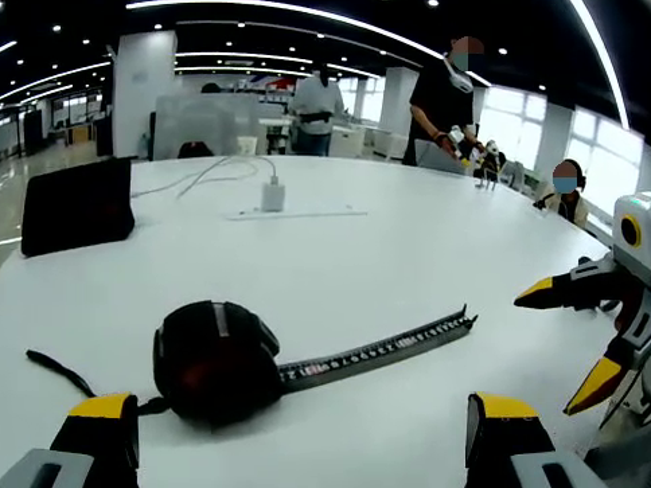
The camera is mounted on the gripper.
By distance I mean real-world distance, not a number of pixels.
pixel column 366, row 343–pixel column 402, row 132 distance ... 245.7in
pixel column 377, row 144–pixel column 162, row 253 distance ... 233.8in
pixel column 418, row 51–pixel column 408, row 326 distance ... 238.7in
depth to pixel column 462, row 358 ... 10.7in
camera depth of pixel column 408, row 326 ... 12.3in
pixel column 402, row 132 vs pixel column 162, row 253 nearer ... pixel column 162, row 253
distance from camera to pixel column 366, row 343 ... 11.0in
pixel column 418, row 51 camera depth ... 178.2in
